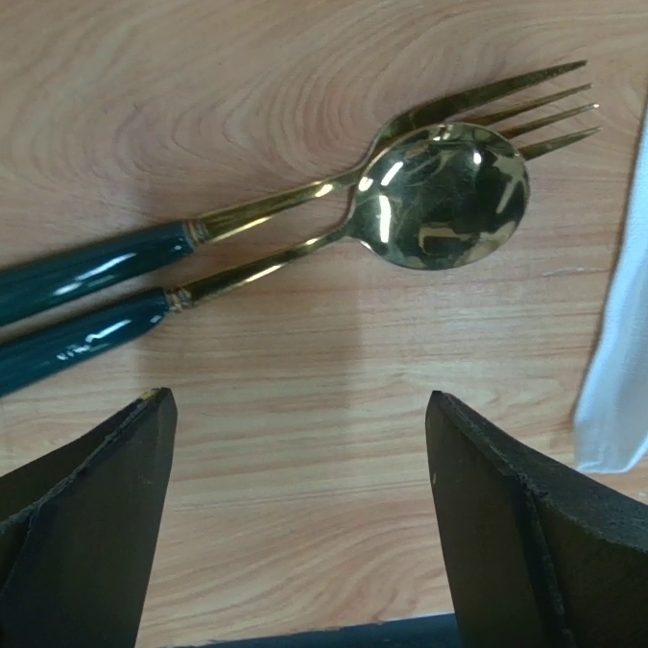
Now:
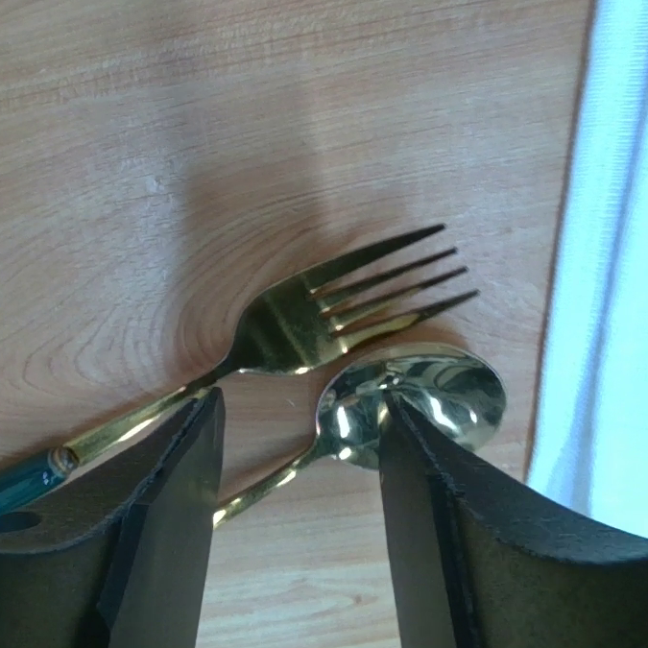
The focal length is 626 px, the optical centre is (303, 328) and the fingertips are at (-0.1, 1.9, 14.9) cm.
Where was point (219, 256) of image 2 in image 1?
[369, 33]
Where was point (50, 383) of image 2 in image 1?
[196, 144]
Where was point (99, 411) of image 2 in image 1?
[238, 178]
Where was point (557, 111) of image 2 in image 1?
out of view
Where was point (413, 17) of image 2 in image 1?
out of view
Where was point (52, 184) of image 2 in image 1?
out of view
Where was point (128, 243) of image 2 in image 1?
[292, 10]
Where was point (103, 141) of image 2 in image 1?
out of view
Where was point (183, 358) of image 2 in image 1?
[323, 130]
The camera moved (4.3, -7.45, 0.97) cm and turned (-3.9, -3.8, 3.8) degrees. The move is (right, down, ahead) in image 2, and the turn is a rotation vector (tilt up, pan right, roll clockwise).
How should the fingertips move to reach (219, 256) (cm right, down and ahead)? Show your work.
In image 1: (369, 33)
Lens distortion: small
With the camera's turn undone = (369, 33) rotated by (3.9, 3.8, -3.8) degrees = (392, -29)
Shift in y = -29 - 256 = -285 px
Pixels from centre = -29 - 328 = -357 px
Depth = (focal length * move down - pixels from centre * move ahead) / shift = (626 * (-7.45) - (-357) * 0.97) / (-285) = (-4663.7 - (-346.29)) / (-285) = -4317.41 / (-285) = 15.1 cm
Right of the camera = (x - centre x) * depth / focal length = (219 - 303) * 15.1 / 626 = -2.0 cm
Down from the camera = (y - centre y) * depth / focal length = (256 - 328) * 15.1 / 626 = -1.7 cm
From the fingertips = (right, down, depth) - fingertips = (-2.0, -1.7, 15.1) - (-0.1, 1.9, 14.9) = (-1.9, -3.6, 0.2) cm
Would closing now pinch that exact spot? no
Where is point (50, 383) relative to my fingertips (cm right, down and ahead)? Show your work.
In image 1: (196, 144)
Lens distortion: small
With the camera's turn undone = (196, 144) rotated by (3.9, 3.8, -3.8) degrees = (223, 105)
Shift in y = 105 - 383 = -278 px
Pixels from centre = 105 - 328 = -223 px
Depth = (focal length * move down - pixels from centre * move ahead) / shift = (626 * (-7.45) - (-223) * 0.97) / (-278) = (-4663.7 - (-216.31)) / (-278) = -4447.39 / (-278) = 16.0 cm
Right of the camera = (x - centre x) * depth / focal length = (50 - 303) * 16.0 / 626 = -6.5 cm
Down from the camera = (y - centre y) * depth / focal length = (383 - 328) * 16.0 / 626 = 1.4 cm
From the fingertips = (right, down, depth) - fingertips = (-6.5, 1.4, 16.0) - (-0.1, 1.9, 14.9) = (-6.4, -0.5, 1.1) cm
Would closing now pinch that exact spot? no
